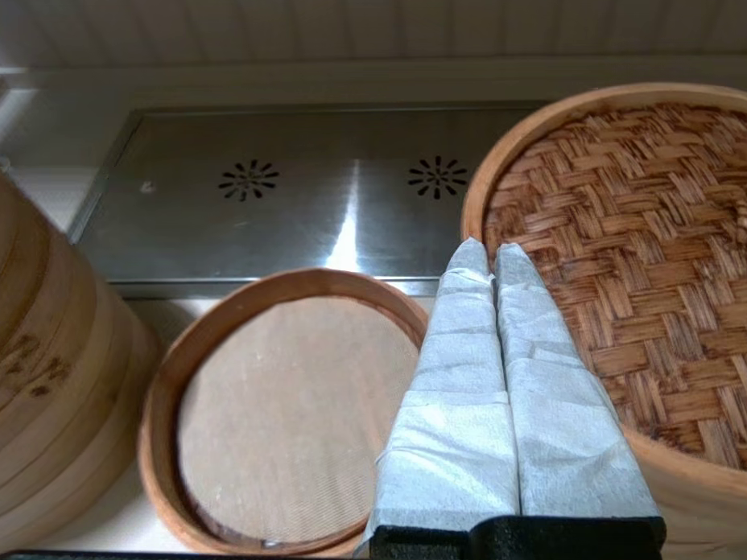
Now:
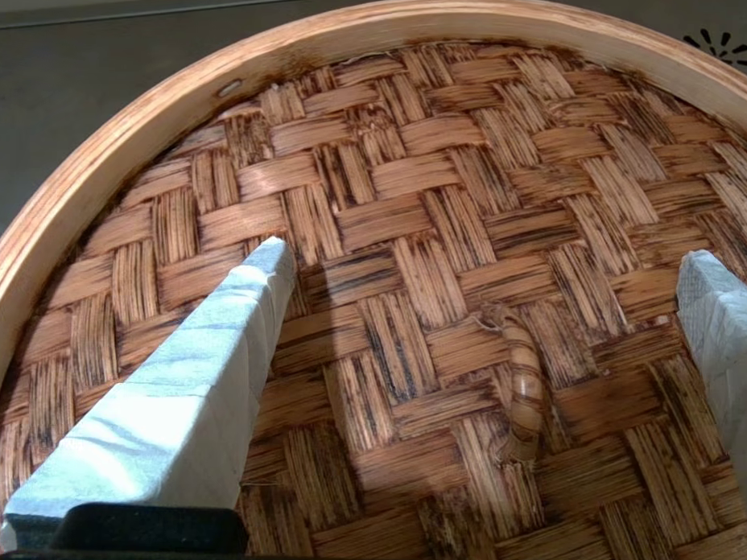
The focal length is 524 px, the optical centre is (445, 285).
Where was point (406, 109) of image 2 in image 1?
[665, 129]
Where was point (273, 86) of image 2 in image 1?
[589, 116]
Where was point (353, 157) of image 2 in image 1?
[642, 145]
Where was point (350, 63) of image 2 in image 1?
[630, 110]
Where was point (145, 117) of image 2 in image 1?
[539, 119]
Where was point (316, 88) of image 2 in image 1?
[611, 120]
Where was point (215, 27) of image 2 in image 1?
[451, 120]
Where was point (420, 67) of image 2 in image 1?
[669, 114]
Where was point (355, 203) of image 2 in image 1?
[648, 161]
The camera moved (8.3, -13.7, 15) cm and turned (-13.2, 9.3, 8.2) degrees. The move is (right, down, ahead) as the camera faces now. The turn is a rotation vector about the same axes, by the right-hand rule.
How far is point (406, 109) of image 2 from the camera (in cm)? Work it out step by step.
Match in image 1: (665, 129)
Lens distortion: small
Without the rotation = (665, 129) rotated by (13.2, -9.3, -8.2) degrees = (554, -29)
Parallax in x = 554 − 406 = 148 px
Pixels from centre = 554 − 445 = 109 px
Depth = (focal length × move right − pixels from centre × move ahead) / parallax = (524 × 8.3 − 109 × 15) / 148 = (4349.2 − 1635) / 148 = 2714.2 / 148 = 18.3 cm
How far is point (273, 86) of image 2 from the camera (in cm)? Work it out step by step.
Match in image 1: (589, 116)
Lens distortion: small
Without the rotation = (589, 116) rotated by (13.2, -9.3, -8.2) degrees = (475, -38)
Parallax in x = 475 − 273 = 202 px
Pixels from centre = 475 − 445 = 30 px
Depth = (focal length × move right − pixels from centre × move ahead) / parallax = (524 × 8.3 − 30 × 15) / 202 = (4349.2 − 450) / 202 = 3899.2 / 202 = 19.3 cm
